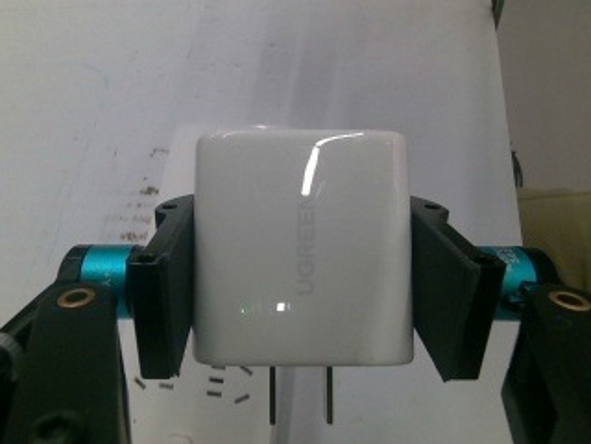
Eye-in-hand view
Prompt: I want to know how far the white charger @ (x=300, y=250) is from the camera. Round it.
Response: Approximately 9 cm

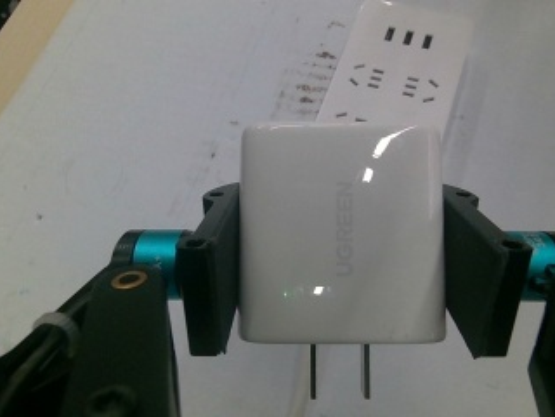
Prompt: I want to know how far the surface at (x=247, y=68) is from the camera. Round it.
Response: Approximately 32 cm

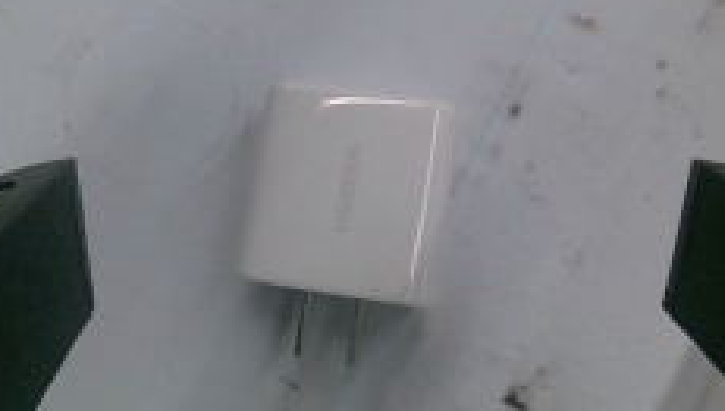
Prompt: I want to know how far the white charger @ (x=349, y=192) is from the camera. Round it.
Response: Approximately 16 cm

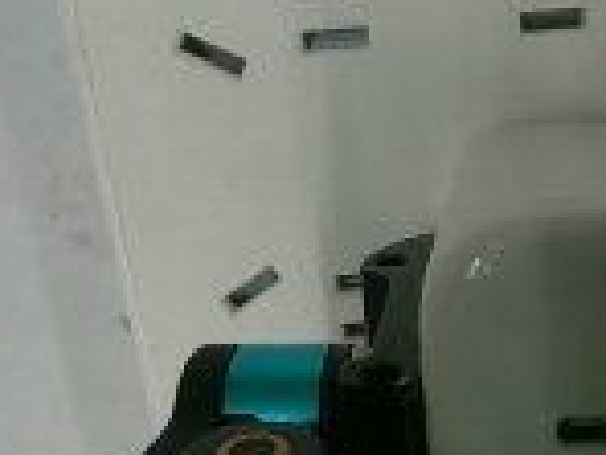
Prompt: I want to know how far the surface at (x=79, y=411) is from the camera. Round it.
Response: Approximately 15 cm

